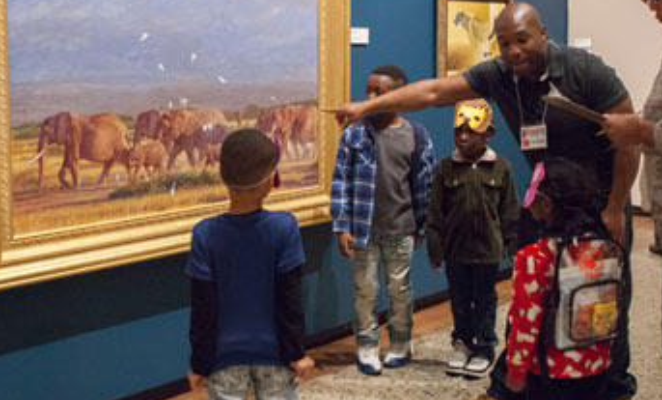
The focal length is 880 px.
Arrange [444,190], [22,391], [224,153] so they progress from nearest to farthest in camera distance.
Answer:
[224,153]
[22,391]
[444,190]

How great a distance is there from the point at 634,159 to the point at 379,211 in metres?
1.67

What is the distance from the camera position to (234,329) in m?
2.72

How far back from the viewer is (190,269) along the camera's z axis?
2711 mm

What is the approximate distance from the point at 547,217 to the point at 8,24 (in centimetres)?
221

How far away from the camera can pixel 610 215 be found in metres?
3.22

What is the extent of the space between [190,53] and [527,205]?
1.91 metres

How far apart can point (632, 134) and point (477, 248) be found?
1649mm

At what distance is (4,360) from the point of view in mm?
3636

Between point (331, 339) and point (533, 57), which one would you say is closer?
point (533, 57)

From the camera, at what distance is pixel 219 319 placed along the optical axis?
8.96 ft

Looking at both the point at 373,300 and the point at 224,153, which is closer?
the point at 224,153

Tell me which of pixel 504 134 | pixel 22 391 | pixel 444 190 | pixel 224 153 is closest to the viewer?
pixel 224 153

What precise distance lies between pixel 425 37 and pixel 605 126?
307 centimetres

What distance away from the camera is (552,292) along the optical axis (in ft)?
9.56

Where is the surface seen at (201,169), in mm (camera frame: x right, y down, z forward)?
(-640, -153, 4308)

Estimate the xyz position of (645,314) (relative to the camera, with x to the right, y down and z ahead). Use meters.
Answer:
(2.02, 0.73, 5.76)

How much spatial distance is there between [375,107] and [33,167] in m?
1.45

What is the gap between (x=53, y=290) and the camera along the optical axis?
12.4 feet

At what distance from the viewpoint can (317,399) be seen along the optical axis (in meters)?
4.25

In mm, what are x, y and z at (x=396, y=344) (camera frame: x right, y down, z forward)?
(348, 773, 4756)

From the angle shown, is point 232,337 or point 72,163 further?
point 72,163

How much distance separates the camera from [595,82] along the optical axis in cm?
325
